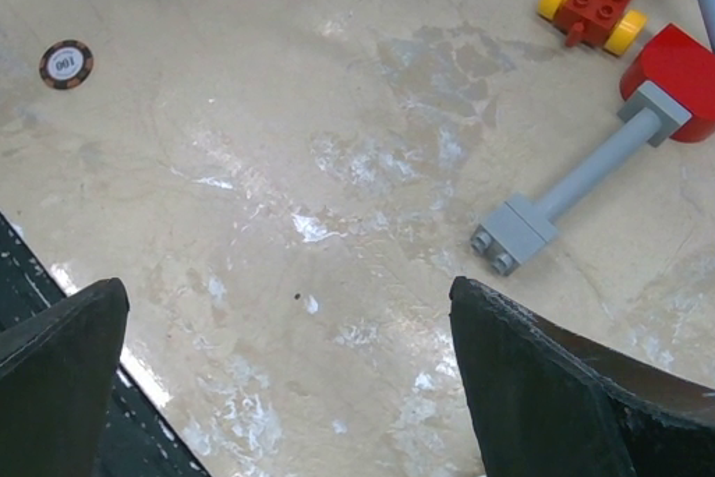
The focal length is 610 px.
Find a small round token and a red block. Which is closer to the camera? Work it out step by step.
Small round token: pixel (67, 60), depth ~ 43.4 cm
Red block: pixel (675, 63), depth ~ 34.8 cm
Depths: 34.8 < 43.4
Closer: red block
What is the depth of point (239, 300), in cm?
36.8
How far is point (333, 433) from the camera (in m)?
0.34
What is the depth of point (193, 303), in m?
0.37
